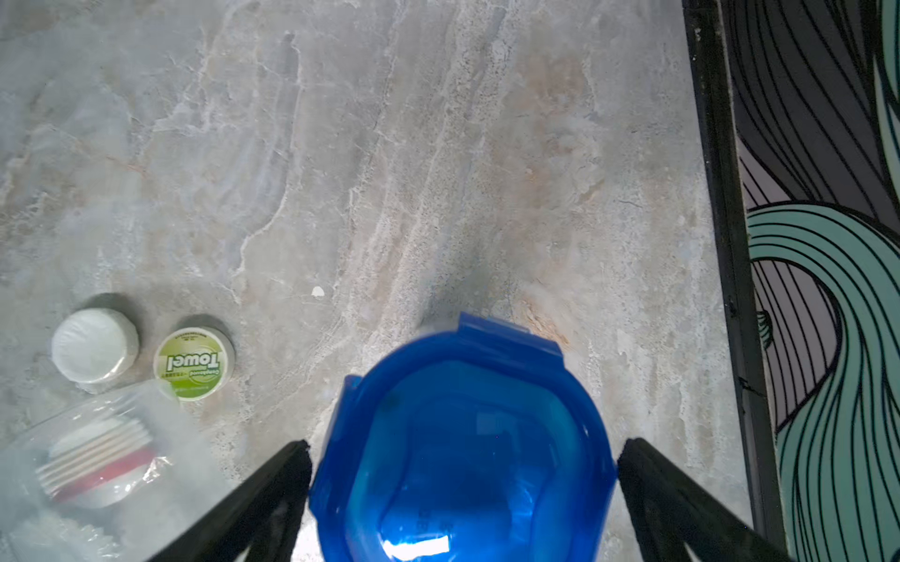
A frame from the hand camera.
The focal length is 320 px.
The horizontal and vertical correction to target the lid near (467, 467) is 2 mm to the right and 1 mm down.
